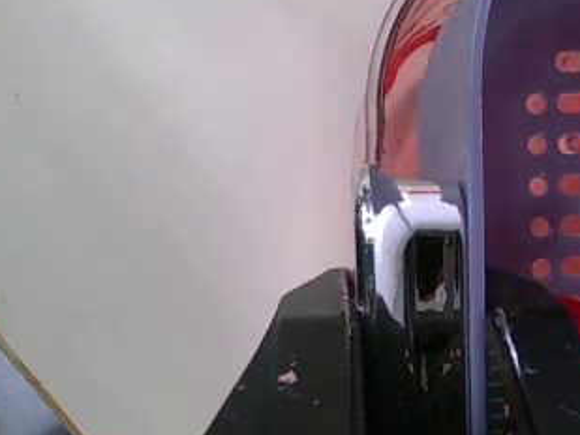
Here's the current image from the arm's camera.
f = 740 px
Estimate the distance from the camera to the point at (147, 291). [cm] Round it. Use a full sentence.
The distance between the camera and the point at (147, 291) comes out to 20 centimeters.
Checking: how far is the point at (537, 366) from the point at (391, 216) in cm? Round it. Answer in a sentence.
As the crow flies, the point at (537, 366) to the point at (391, 216) is 2 centimeters.
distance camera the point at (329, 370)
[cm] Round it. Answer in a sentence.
From the lens, the point at (329, 370) is about 7 centimeters away.
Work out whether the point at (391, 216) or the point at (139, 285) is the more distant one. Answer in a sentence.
Seen from the camera, of the point at (391, 216) and the point at (139, 285) the further one is the point at (139, 285).
